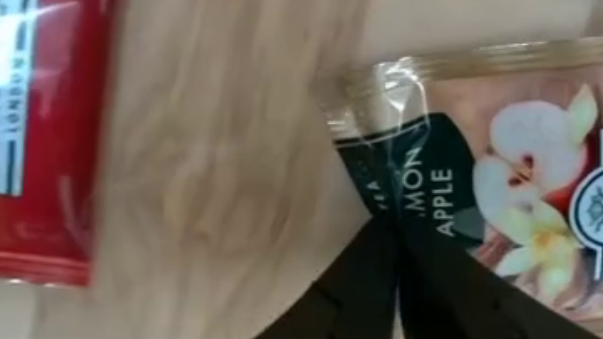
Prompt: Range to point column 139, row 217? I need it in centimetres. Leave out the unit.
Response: 8.1

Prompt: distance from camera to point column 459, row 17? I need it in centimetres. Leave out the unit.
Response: 8.2

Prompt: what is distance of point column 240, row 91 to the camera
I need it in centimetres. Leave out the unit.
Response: 7.8

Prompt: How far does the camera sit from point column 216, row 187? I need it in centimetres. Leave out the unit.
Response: 8.1

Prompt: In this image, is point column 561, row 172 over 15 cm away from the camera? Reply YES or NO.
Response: NO

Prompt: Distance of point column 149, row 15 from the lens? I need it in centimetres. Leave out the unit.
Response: 7.3

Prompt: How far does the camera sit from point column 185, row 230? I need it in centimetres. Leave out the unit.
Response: 8.3

